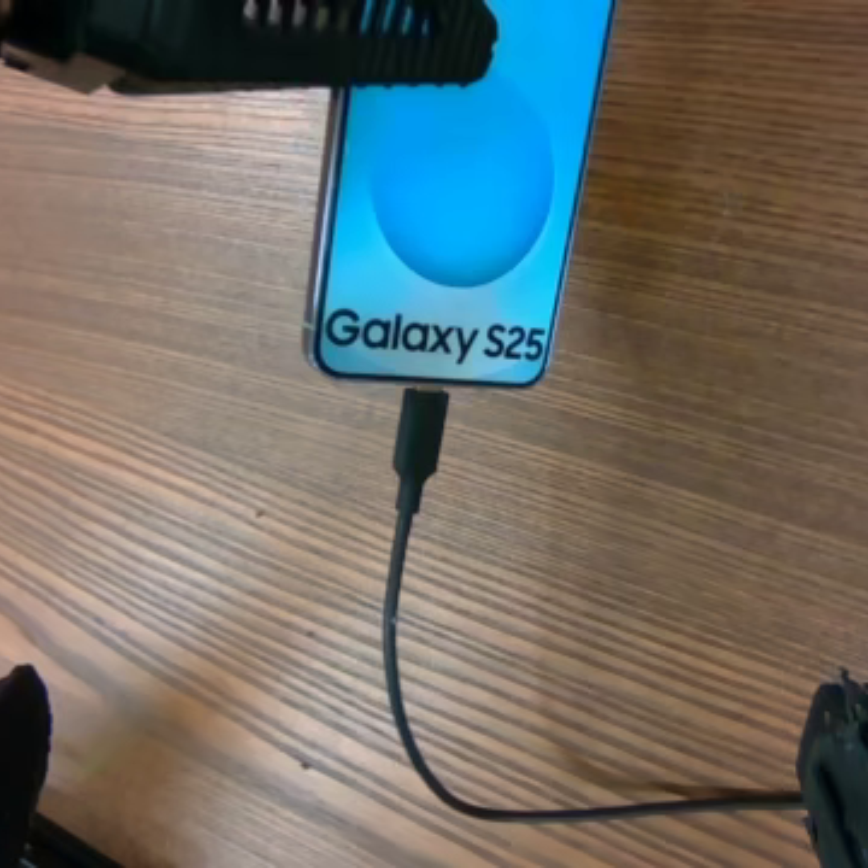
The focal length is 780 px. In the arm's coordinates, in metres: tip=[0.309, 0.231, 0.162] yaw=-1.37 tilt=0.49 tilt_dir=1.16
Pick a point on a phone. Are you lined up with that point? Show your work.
Phone: at (452, 177)
Spot straight below the gripper: (643, 466)
Gap right in the image ≈ -0.037 m
Gap up in the image ≈ 0.080 m
Image right, in the arm's axes = (cos(yaw), sin(yaw)) = (cos(-1.37), sin(-1.37)) = (0.199, -0.980)
Image up, in the arm's axes = (-sin(yaw), cos(yaw)) = (0.980, 0.199)
Move = gap right * image right + gap up * image up = -0.037 * (0.199, -0.980) + 0.080 * (0.980, 0.199) = (0.071, 0.052) m
Target = tip + move = (0.309, 0.231) + (0.071, 0.052) = (0.380, 0.283) m
Length of the move = sqrt(0.071^2 + 0.052^2) = 0.088 m
Lined up (within 0.02 m)? 0.088 >= 0.02, so no
